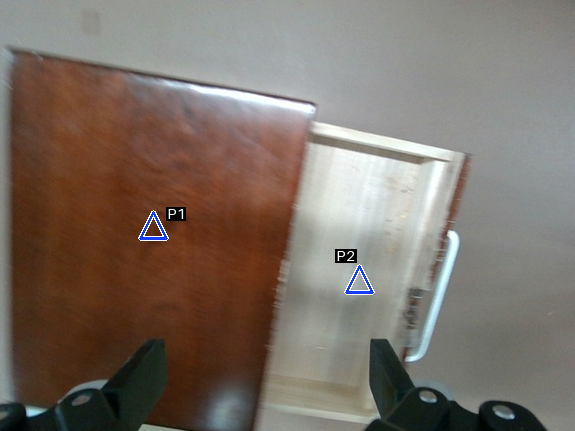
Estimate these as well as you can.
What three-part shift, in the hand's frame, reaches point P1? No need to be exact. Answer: Left by 11 cm, up by 4 cm and forward by 15 cm
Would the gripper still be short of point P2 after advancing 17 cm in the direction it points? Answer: Yes
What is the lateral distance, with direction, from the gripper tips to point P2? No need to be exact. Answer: Right by 9 cm
